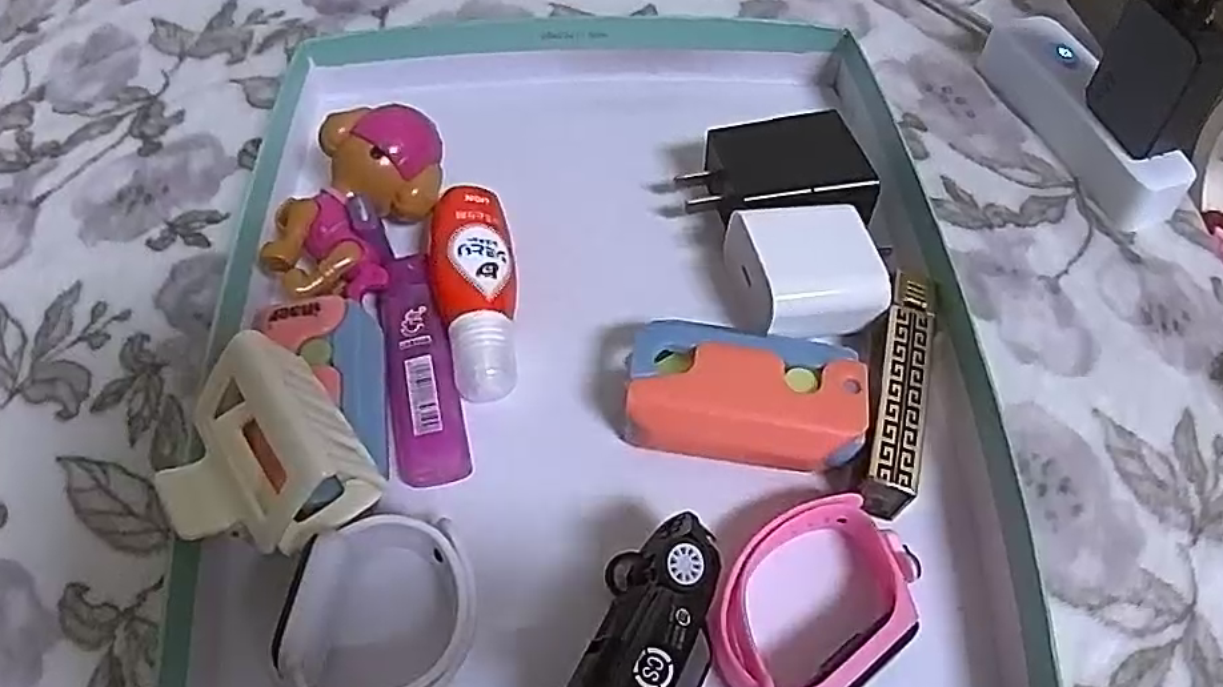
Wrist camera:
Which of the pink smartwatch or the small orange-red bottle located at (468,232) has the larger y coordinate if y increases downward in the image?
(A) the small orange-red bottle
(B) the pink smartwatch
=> (B) the pink smartwatch
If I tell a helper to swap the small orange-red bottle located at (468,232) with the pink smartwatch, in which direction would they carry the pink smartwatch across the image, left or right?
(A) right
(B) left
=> (B) left
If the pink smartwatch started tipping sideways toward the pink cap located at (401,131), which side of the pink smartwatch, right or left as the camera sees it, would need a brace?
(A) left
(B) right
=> (A) left
